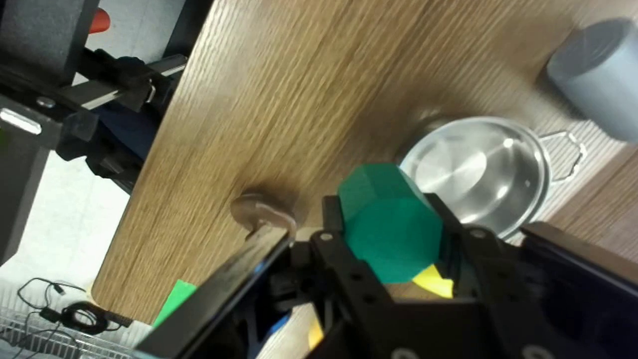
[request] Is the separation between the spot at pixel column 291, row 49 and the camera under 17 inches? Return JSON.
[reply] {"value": true}
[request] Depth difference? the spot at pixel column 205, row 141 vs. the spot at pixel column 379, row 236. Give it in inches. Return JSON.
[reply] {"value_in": 4.0}
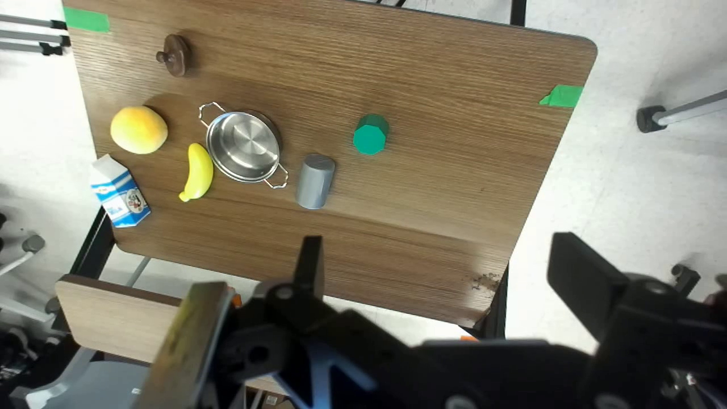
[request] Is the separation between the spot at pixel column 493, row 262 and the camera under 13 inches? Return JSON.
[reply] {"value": false}
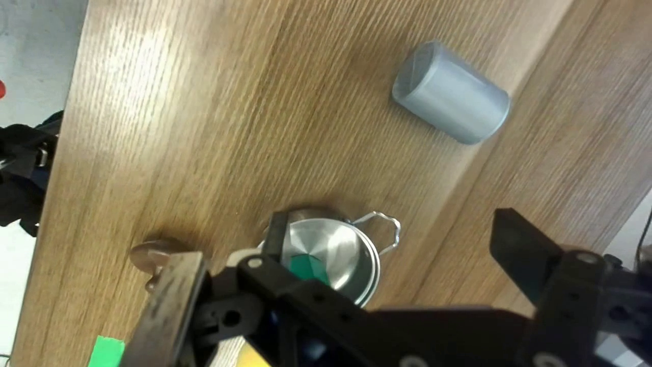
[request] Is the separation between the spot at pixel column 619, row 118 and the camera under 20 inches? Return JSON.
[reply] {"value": true}
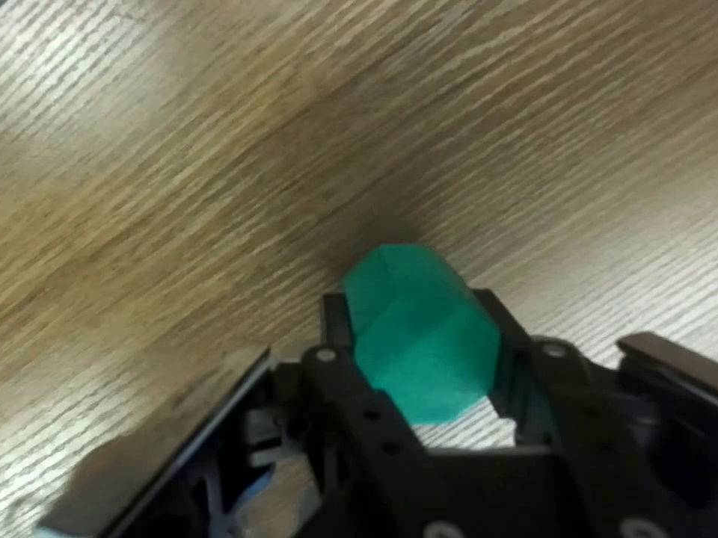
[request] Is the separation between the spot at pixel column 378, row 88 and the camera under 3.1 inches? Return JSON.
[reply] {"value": false}
